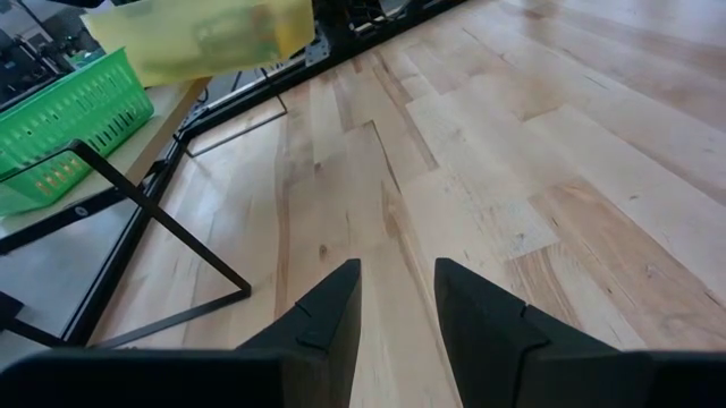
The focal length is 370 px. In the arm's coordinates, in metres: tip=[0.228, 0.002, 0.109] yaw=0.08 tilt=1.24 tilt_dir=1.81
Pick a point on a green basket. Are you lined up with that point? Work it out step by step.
Green basket: at (92, 108)
Going straight down, the gripper lands: below the picture
Error right in the picture ≈ -0.219 m
Error up in the picture ≈ 0.190 m
Picture right, in the arm's axes = (cos(yaw), sin(yaw)) = (cos(0.08), sin(0.08)) = (0.997, 0.080)
Picture up, in the arm's axes = (-sin(yaw), cos(yaw)) = (-0.080, 0.997)
Move = error right × picture right + error up × picture up = -0.219 × (0.997, 0.080) + 0.190 × (-0.080, 0.997) = (-0.234, 0.172) m
Target = tip + move = (0.228, 0.002) + (-0.234, 0.172) = (-0.006, 0.174) m
Length of the move = √((-0.234)² + 0.172²) = 0.290 m
Lined up (within 0.02 m)? 0.290 ≥ 0.02, so no
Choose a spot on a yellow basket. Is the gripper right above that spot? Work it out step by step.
Yellow basket: at (190, 39)
Going straight down, the gripper lands: below the picture
Error right in the picture ≈ -0.172 m
Error up in the picture ≈ 0.297 m
Picture right, in the arm's axes = (cos(yaw), sin(yaw)) = (cos(0.08), sin(0.08)) = (0.997, 0.080)
Picture up, in the arm's axes = (-sin(yaw), cos(yaw)) = (-0.080, 0.997)
Move = error right × picture right + error up × picture up = -0.172 × (0.997, 0.080) + 0.297 × (-0.080, 0.997) = (-0.195, 0.282) m
Target = tip + move = (0.228, 0.002) + (-0.195, 0.282) = (0.033, 0.284) m
Length of the move = √((-0.195)² + 0.282²) = 0.343 m
Lined up (within 0.02 m)? 0.343 ≥ 0.02, so no
